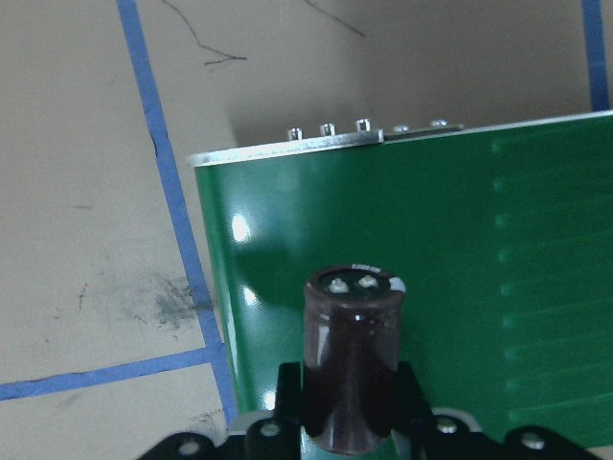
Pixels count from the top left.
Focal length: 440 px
1. What left/right and up/down correction puts the capacitor @ [351, 355] dead ahead of the jaws, in centimetres?
right by 0.0 cm, up by 2.4 cm
2. How far from the camera would you say the capacitor @ [351, 355] is, in centimetres?
about 13.1 cm
